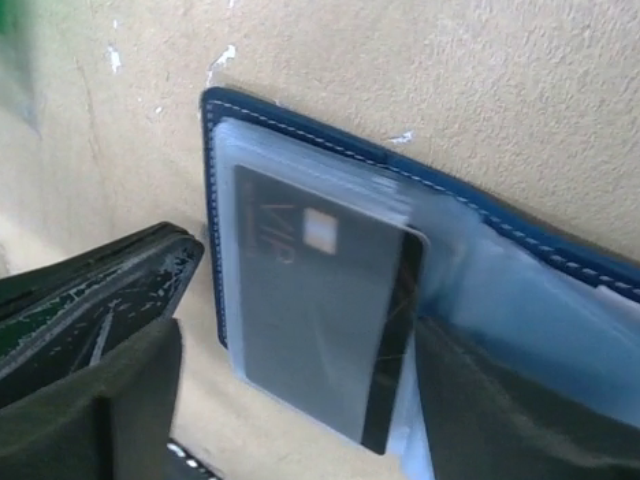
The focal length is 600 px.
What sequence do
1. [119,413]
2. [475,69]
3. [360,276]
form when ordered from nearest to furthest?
[119,413]
[475,69]
[360,276]

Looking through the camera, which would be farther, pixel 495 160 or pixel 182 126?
pixel 182 126

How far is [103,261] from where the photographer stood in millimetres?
179

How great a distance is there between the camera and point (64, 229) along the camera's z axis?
0.29 meters

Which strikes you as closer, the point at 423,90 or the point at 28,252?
the point at 423,90

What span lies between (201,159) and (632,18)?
12.7cm

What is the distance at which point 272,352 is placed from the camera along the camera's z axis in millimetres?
181

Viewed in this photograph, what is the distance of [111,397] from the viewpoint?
9.2 centimetres

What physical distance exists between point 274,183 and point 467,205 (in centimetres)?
4.6

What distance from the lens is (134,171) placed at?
0.718ft

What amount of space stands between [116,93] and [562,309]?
158 mm

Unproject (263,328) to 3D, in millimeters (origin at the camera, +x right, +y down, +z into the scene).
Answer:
(-17, 27, 178)

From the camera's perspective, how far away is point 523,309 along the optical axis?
11.7 cm

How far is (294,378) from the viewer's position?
0.593 ft

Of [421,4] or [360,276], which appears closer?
[421,4]

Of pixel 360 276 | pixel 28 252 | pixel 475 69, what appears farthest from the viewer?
pixel 28 252

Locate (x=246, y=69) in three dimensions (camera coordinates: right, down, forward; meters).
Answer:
(-0.019, -0.044, 0.157)

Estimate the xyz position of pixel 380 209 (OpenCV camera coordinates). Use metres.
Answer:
(0.013, -0.006, 0.130)

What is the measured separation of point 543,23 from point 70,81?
17.3 centimetres

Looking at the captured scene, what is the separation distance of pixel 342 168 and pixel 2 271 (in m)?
0.35

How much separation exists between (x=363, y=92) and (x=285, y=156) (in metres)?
0.02

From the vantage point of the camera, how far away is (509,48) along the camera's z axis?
111mm

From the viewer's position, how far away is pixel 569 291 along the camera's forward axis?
0.11 metres
